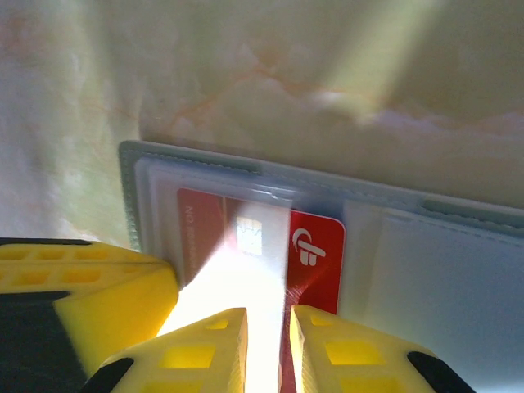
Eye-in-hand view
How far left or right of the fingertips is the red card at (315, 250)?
1.2 centimeters right
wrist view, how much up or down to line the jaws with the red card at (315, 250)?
2.3 centimeters up
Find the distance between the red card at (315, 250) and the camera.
approx. 8.5 centimeters
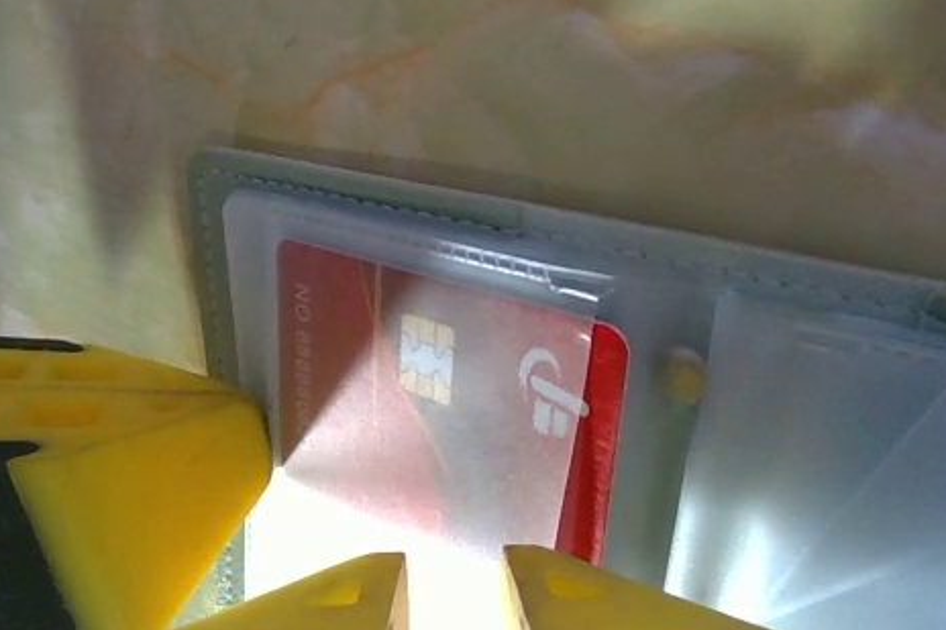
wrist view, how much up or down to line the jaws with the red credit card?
1.3 centimeters up
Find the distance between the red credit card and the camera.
approx. 10.6 centimeters
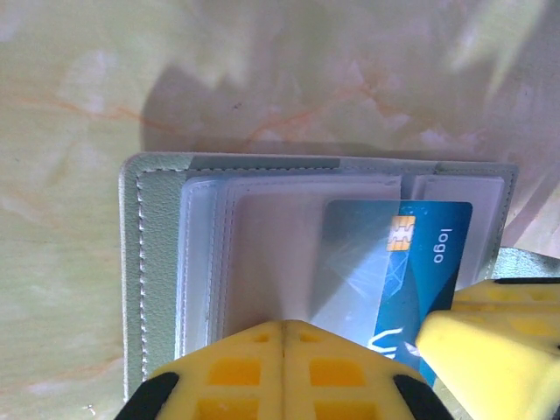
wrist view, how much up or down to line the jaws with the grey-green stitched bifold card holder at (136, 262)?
2.7 centimeters up
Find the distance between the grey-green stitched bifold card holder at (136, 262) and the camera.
approx. 7.2 centimeters
